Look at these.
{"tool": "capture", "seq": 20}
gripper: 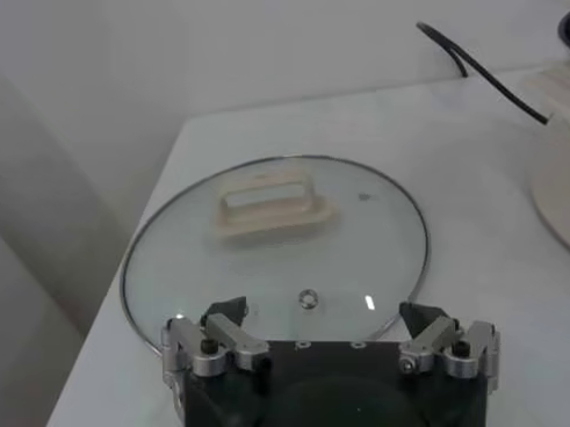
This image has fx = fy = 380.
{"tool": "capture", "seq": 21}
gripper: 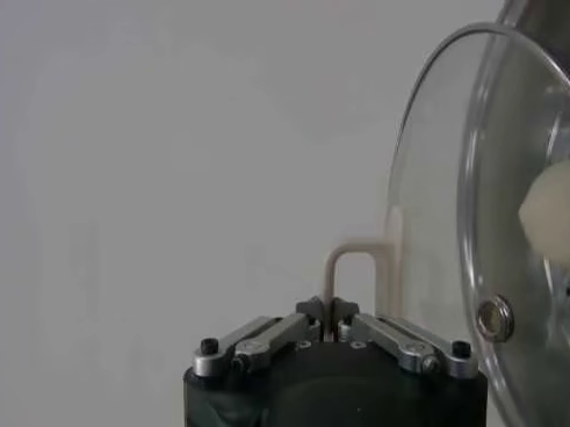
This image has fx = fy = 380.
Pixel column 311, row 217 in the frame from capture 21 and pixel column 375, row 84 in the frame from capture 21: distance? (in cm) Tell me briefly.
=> Around 21.6 cm.
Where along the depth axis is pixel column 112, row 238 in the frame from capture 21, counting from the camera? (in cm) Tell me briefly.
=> 57.9 cm.
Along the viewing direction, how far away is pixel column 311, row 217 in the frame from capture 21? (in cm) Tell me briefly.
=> It's about 55.3 cm away.
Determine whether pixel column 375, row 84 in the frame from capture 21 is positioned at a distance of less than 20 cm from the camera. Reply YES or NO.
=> NO
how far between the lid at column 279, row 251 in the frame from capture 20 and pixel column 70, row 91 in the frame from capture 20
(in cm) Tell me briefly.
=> Around 45.8 cm.
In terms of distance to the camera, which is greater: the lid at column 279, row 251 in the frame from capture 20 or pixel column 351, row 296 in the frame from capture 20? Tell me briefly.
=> The lid at column 279, row 251 in the frame from capture 20 is farther.
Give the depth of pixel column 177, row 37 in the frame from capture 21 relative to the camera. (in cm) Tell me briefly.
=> Looks like 56.4 cm.
